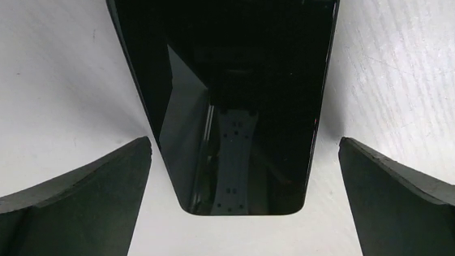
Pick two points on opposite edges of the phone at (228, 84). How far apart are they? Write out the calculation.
Physical span ≈ 7.1 cm
Edge pixels: (136, 86), (324, 82)
Span in pixels = √((324 - 136)² + (86 - 82)²) = 188 px
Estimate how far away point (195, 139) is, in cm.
14.0
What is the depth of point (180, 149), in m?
0.145
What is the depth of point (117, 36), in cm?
10.7
